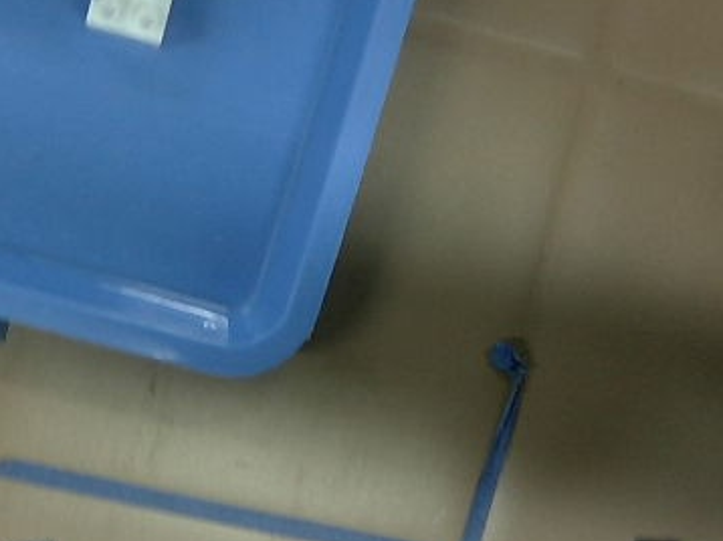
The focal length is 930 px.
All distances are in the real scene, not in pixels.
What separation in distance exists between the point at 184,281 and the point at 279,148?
0.073 meters

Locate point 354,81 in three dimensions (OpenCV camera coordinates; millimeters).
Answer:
(-3, -79, 387)

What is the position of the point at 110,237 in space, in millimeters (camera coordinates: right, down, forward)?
(-111, -15, 404)

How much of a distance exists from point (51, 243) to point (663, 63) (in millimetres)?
293

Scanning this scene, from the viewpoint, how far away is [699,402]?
18.73 inches

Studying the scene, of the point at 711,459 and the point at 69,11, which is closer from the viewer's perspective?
the point at 69,11

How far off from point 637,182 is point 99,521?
0.968ft

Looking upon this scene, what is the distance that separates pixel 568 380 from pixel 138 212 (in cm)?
21.8

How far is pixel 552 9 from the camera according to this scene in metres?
0.430

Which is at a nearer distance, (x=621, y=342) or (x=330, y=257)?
(x=330, y=257)

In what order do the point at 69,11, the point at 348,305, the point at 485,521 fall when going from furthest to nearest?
the point at 485,521 → the point at 348,305 → the point at 69,11

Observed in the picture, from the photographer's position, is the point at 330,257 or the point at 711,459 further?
the point at 711,459

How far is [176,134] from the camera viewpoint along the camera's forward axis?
1.323 feet

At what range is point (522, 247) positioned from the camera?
44.5cm

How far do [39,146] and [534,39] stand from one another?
0.228 meters

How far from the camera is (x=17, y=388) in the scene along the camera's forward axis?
16.08 inches

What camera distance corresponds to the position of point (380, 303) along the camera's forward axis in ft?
1.429

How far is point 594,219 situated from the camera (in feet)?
1.477

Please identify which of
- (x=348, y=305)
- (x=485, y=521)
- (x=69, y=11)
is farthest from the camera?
(x=485, y=521)

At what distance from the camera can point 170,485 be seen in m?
0.429

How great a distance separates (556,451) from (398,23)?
0.718 ft

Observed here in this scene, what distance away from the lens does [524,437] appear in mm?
460

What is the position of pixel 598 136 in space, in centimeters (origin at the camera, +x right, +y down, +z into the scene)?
(11.0, -6.3, 44.4)
